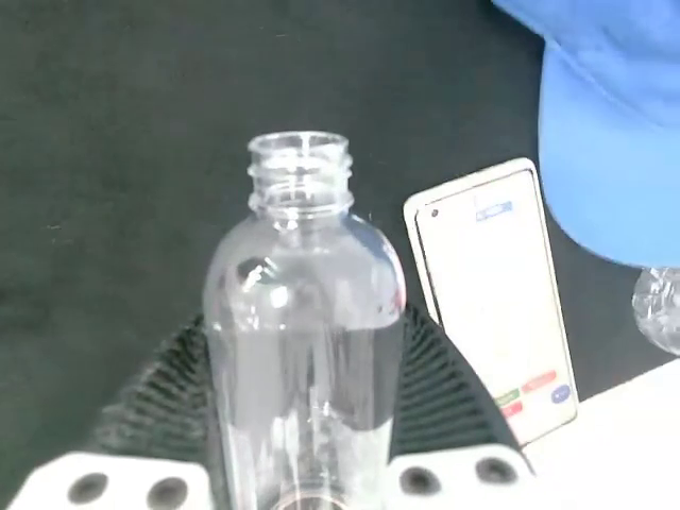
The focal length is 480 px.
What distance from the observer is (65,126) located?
188 millimetres

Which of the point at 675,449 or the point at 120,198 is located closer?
the point at 120,198

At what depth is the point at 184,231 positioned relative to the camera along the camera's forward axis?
8.12 inches

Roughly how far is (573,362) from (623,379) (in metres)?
0.045

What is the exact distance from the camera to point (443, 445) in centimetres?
8.7

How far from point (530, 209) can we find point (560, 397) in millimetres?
114

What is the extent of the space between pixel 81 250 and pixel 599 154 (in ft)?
0.841

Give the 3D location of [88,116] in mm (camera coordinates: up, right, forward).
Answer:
(52, -96, 190)

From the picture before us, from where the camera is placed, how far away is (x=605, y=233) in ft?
0.891

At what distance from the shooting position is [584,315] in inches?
10.96

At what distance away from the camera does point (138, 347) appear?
0.679ft

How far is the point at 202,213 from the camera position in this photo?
207 millimetres

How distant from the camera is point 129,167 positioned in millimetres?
197

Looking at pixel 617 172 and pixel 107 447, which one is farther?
pixel 617 172

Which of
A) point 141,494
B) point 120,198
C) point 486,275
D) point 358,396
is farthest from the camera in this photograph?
point 486,275

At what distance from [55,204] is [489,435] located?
17.9cm

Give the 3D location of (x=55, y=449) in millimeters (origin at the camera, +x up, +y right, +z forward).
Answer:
(-84, -116, 202)
